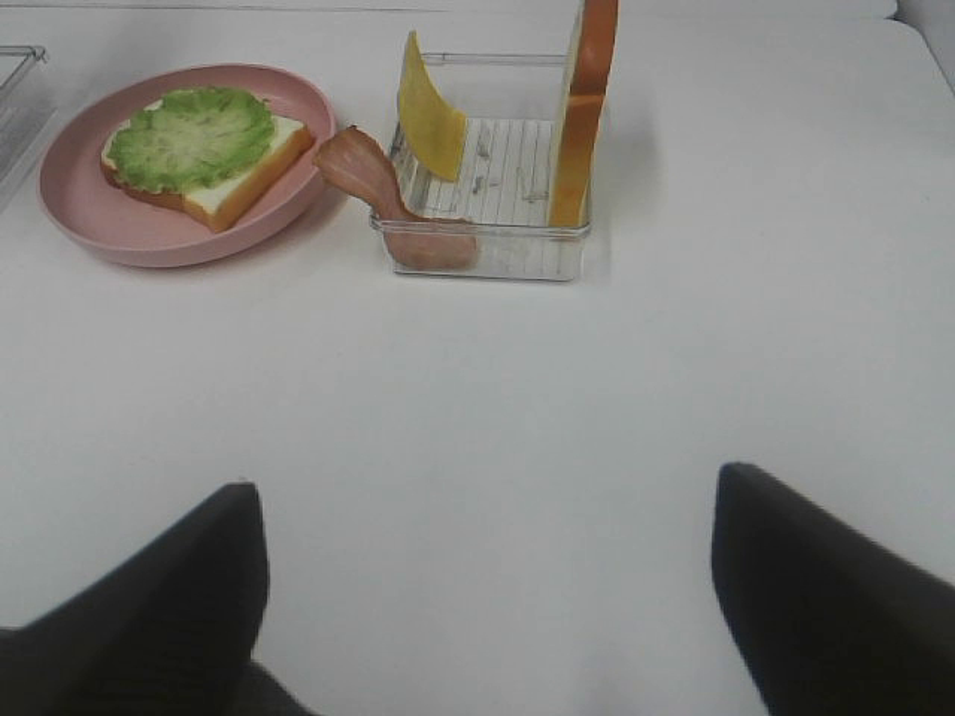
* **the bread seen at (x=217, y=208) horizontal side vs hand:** Left
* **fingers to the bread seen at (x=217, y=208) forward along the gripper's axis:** 39.1 cm
